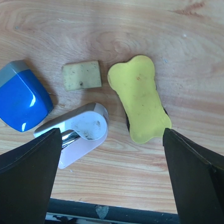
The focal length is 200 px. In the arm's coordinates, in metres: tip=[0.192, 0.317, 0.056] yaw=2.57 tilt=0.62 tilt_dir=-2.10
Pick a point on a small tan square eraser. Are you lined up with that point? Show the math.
Small tan square eraser: at (80, 75)
Where the gripper would land if lowered straight down: (114, 118)
Gap right in the picture ≈ -0.026 m
Gap up in the picture ≈ 0.042 m
Picture right, in the arm's axes = (cos(yaw), sin(yaw)) = (cos(2.57), sin(2.57)) = (-0.841, 0.541)
Picture up, in the arm's axes = (-sin(yaw), cos(yaw)) = (-0.541, -0.841)
Move = gap right × picture right + gap up × picture up = -0.026 × (-0.841, 0.541) + 0.042 × (-0.541, -0.841) = (-0.001, -0.049) m
Target = tip + move = (0.192, 0.317) + (-0.001, -0.049) = (0.191, 0.268) m
Length of the move = √((-0.001)² + (-0.049)²) = 0.049 m
Lined up (within 0.02 m)? 0.049 ≥ 0.02, so no
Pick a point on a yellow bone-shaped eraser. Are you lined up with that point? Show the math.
Yellow bone-shaped eraser: at (140, 100)
Where the gripper would land if lowered straight down: (114, 118)
Gap right in the picture ≈ 0.023 m
Gap up in the picture ≈ 0.020 m
Picture right, in the arm's axes = (cos(yaw), sin(yaw)) = (cos(2.57), sin(2.57)) = (-0.841, 0.541)
Picture up, in the arm's axes = (-sin(yaw), cos(yaw)) = (-0.541, -0.841)
Move = gap right × picture right + gap up × picture up = 0.023 × (-0.841, 0.541) + 0.020 × (-0.541, -0.841) = (-0.030, -0.004) m
Target = tip + move = (0.192, 0.317) + (-0.030, -0.004) = (0.162, 0.313) m
Length of the move = √((-0.030)² + (-0.004)²) = 0.030 m
Lined up (within 0.02 m)? 0.030 ≥ 0.02, so no
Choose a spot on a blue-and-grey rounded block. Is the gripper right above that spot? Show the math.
Blue-and-grey rounded block: at (17, 95)
Where the gripper would land if lowered straight down: (114, 118)
Gap right in the picture ≈ -0.078 m
Gap up in the picture ≈ 0.026 m
Picture right, in the arm's axes = (cos(yaw), sin(yaw)) = (cos(2.57), sin(2.57)) = (-0.841, 0.541)
Picture up, in the arm's axes = (-sin(yaw), cos(yaw)) = (-0.541, -0.841)
Move = gap right × picture right + gap up × picture up = -0.078 × (-0.841, 0.541) + 0.026 × (-0.541, -0.841) = (0.052, -0.064) m
Target = tip + move = (0.192, 0.317) + (0.052, -0.064) = (0.244, 0.253) m
Length of the move = √(0.052² + (-0.064)²) = 0.082 m
Lined up (within 0.02 m)? 0.082 ≥ 0.02, so no
